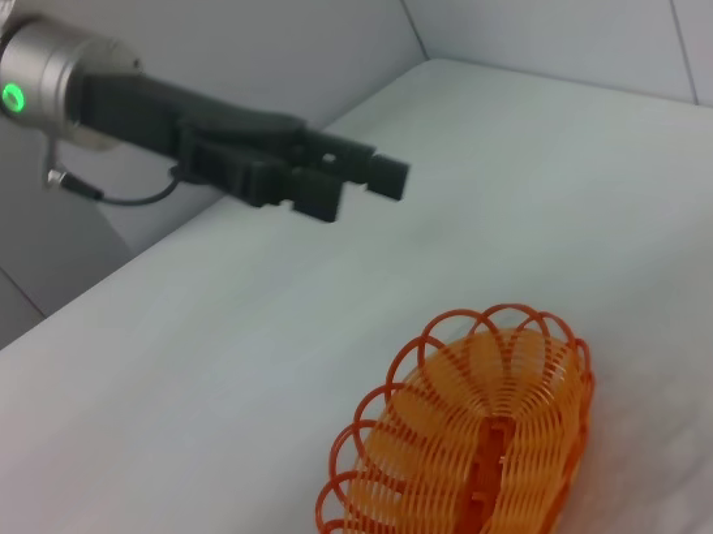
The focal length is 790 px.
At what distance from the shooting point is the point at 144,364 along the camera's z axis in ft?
2.12

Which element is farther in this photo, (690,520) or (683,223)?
(683,223)

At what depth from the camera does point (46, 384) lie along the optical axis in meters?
0.70

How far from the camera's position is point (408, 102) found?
818 mm

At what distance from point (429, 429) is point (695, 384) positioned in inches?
5.31

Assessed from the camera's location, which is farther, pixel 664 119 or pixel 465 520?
pixel 664 119

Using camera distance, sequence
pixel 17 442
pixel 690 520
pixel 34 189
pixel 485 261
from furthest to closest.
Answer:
pixel 34 189 → pixel 17 442 → pixel 485 261 → pixel 690 520

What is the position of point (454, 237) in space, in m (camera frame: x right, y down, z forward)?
(0.072, -0.022, 0.576)

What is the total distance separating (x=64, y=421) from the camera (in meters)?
0.63

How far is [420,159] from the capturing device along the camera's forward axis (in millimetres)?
703

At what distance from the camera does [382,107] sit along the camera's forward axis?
84.0cm

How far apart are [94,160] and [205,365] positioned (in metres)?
0.30

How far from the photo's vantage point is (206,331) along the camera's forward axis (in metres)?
0.64

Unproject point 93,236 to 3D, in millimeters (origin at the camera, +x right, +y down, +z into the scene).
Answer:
(-370, -43, 1130)

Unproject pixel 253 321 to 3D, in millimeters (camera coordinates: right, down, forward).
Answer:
(-80, 42, 619)

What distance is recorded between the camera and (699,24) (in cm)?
50.9

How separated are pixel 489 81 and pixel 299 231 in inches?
9.47

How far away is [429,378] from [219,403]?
179mm

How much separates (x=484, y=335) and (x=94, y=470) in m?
0.30

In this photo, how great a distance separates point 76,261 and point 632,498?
94.7cm

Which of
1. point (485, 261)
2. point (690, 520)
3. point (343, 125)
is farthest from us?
point (343, 125)

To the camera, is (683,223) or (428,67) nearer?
(683,223)

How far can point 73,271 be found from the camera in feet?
3.73
